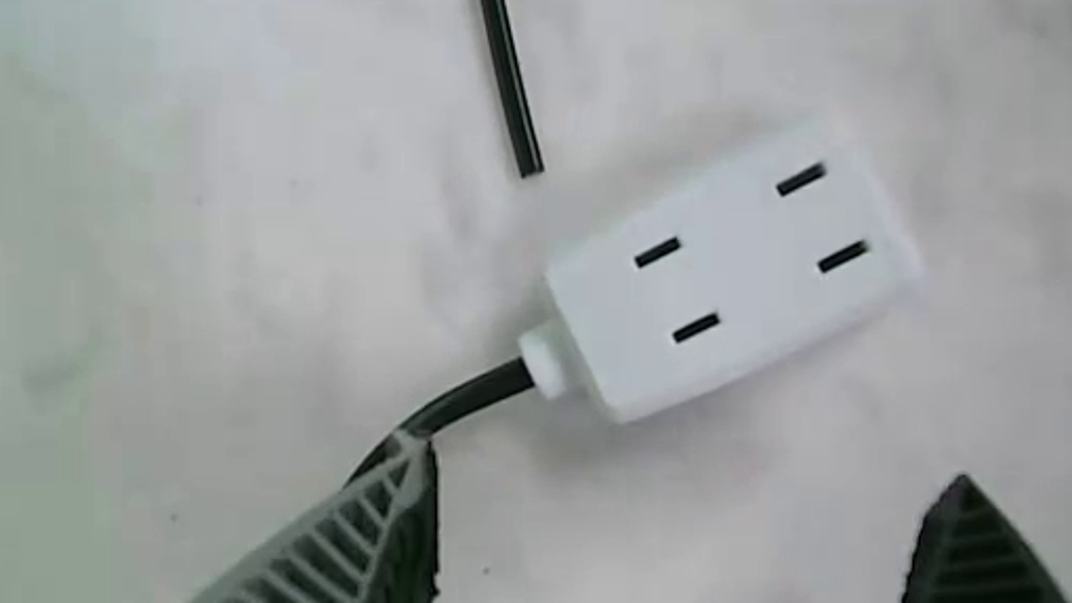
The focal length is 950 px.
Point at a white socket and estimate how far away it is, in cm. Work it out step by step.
Pixel: (722, 276)
Edge pixels: (572, 348), (881, 194)
Span in the image = sqrt((881 - 572)**2 + (348 - 194)**2) = 345 px
Real span ~ 4.6 cm
Depth = focal length * real span / span in the image = 950 * 4.6 / 345 = 12.7 cm
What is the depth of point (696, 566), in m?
0.146
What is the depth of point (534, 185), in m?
0.153
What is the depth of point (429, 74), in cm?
15.8
